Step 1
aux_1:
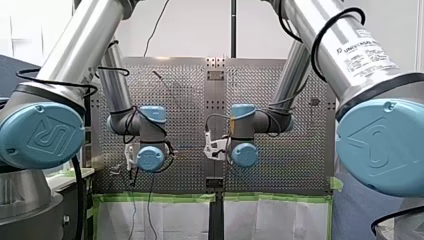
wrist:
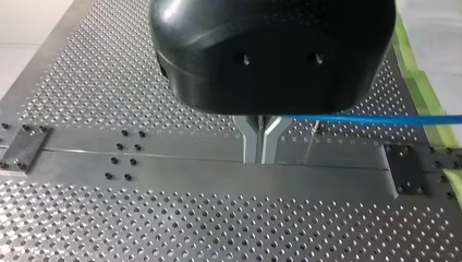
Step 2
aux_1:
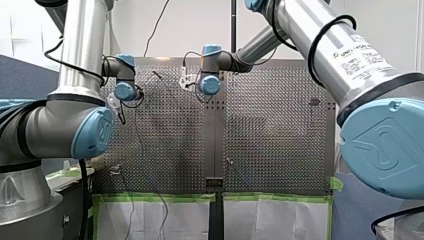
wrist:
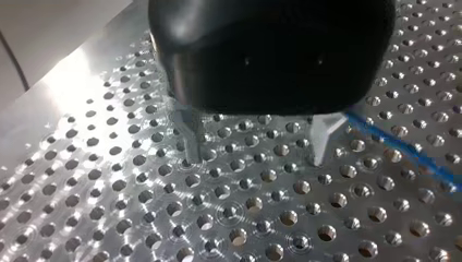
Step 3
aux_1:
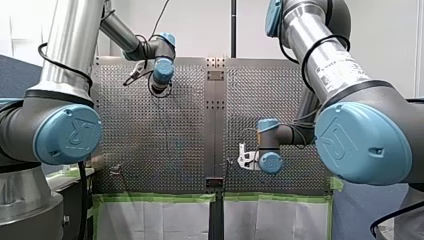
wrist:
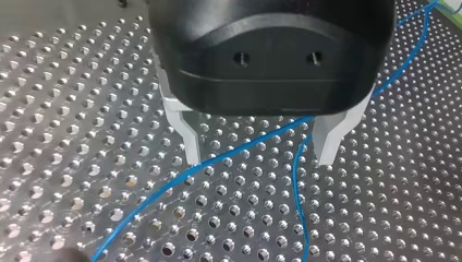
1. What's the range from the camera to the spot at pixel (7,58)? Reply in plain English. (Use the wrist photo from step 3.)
The camera is 0.282 m from the spot at pixel (7,58).
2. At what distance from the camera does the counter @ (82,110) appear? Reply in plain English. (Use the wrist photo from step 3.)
Close to 0.277 m.
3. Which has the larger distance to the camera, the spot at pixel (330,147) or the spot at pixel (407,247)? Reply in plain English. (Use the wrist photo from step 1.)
The spot at pixel (330,147) lies farther out.
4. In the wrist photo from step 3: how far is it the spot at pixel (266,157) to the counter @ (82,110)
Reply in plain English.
~0.164 m
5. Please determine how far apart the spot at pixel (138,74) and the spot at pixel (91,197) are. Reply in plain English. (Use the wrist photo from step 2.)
They're about 0.112 m apart.
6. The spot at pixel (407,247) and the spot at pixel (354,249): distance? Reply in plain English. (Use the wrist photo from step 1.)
Roughly 0.075 m in a straight line.
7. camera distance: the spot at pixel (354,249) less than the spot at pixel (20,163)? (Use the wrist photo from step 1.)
Yes.
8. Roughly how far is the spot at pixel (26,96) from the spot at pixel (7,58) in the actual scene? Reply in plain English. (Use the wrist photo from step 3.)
Around 0.045 m, point to point.
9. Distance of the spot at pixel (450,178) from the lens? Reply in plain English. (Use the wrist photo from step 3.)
0.367 m from the camera.
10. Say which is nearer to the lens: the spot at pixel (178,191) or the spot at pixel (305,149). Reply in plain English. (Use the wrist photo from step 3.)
It looks like the spot at pixel (178,191) is nearer.
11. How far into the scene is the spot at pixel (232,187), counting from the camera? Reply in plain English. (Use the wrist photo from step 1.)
That's 0.512 m.
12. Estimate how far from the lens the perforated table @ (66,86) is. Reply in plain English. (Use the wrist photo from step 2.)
Its depth is about 0.268 m.
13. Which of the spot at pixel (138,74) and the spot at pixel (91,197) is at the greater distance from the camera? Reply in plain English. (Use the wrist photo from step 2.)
The spot at pixel (138,74) is more distant.
